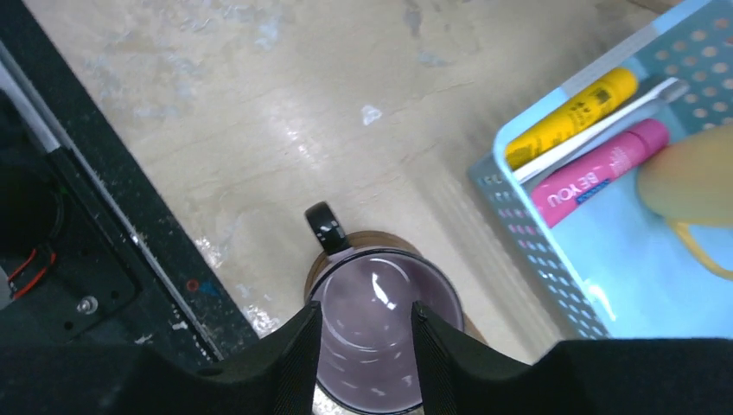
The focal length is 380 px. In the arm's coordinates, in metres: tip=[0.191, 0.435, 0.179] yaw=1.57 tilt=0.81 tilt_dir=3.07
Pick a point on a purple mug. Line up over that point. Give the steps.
Purple mug: pixel (375, 278)
Going straight down, the gripper lands at: (354, 273)
Gap right in the picture ≈ 0.016 m
Gap up in the picture ≈ -0.004 m
Picture right, in the arm's axes = (cos(yaw), sin(yaw)) = (cos(1.57), sin(1.57)) = (0.001, 1.000)
Picture up, in the arm's axes = (-sin(yaw), cos(yaw)) = (-1.000, 0.001)
Move = gap right × picture right + gap up × picture up = 0.016 × (0.001, 1.000) + (-0.004) × (-1.000, 0.001) = (0.004, 0.016) m
Goal = tip + move = (0.191, 0.435) + (0.004, 0.016) = (0.195, 0.451) m
Length of the move = √(0.004² + 0.016²) = 0.016 m
Lined up before moving (within 0.02 m)? 0.016 < 0.02, so yes
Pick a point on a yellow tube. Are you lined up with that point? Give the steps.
Yellow tube: pixel (612, 90)
Going straight down, the gripper lands at: (354, 273)
Gap right in the picture ≈ 0.209 m
Gap up in the picture ≈ 0.144 m
Picture right, in the arm's axes = (cos(yaw), sin(yaw)) = (cos(1.57), sin(1.57)) = (0.001, 1.000)
Picture up, in the arm's axes = (-sin(yaw), cos(yaw)) = (-1.000, 0.001)
Move = gap right × picture right + gap up × picture up = 0.209 × (0.001, 1.000) + 0.144 × (-1.000, 0.001) = (-0.144, 0.209) m
Goal = tip + move = (0.191, 0.435) + (-0.144, 0.209) = (0.047, 0.644) m
Length of the move = √((-0.144)² + 0.209²) = 0.254 m
Lined up (within 0.02 m)? 0.254 ≥ 0.02, so no
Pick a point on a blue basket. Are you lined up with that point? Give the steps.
Blue basket: pixel (632, 289)
Going straight down, the gripper lands at: (354, 273)
Gap right in the picture ≈ 0.247 m
Gap up in the picture ≈ -0.021 m
Picture right, in the arm's axes = (cos(yaw), sin(yaw)) = (cos(1.57), sin(1.57)) = (0.001, 1.000)
Picture up, in the arm's axes = (-sin(yaw), cos(yaw)) = (-1.000, 0.001)
Move = gap right × picture right + gap up × picture up = 0.247 × (0.001, 1.000) + (-0.021) × (-1.000, 0.001) = (0.021, 0.247) m
Goal = tip + move = (0.191, 0.435) + (0.021, 0.247) = (0.212, 0.682) m
Length of the move = √(0.021² + 0.247²) = 0.248 m
Lined up (within 0.02 m)? 0.248 ≥ 0.02, so no
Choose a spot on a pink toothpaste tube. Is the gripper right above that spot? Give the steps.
Pink toothpaste tube: pixel (581, 179)
Going straight down, the gripper lands at: (354, 273)
Gap right in the picture ≈ 0.185 m
Gap up in the picture ≈ 0.072 m
Picture right, in the arm's axes = (cos(yaw), sin(yaw)) = (cos(1.57), sin(1.57)) = (0.001, 1.000)
Picture up, in the arm's axes = (-sin(yaw), cos(yaw)) = (-1.000, 0.001)
Move = gap right × picture right + gap up × picture up = 0.185 × (0.001, 1.000) + 0.072 × (-1.000, 0.001) = (-0.072, 0.185) m
Goal = tip + move = (0.191, 0.435) + (-0.072, 0.185) = (0.119, 0.620) m
Length of the move = √((-0.072)² + 0.185²) = 0.199 m
Lined up (within 0.02 m)? 0.199 ≥ 0.02, so no
